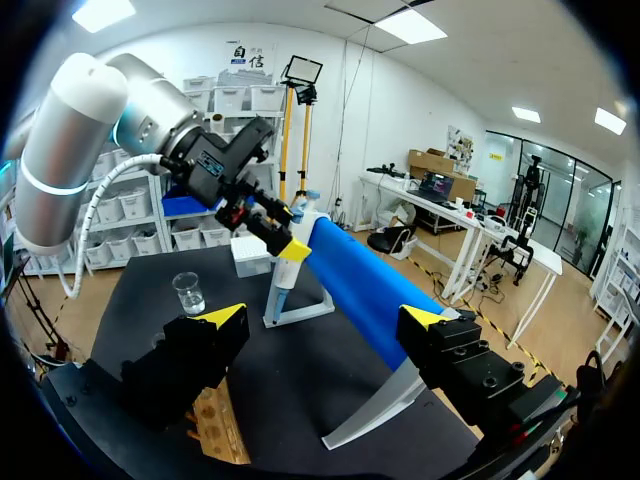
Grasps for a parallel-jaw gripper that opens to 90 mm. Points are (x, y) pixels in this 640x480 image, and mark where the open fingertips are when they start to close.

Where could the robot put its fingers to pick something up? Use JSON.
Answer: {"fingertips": [[172, 295], [204, 284]]}

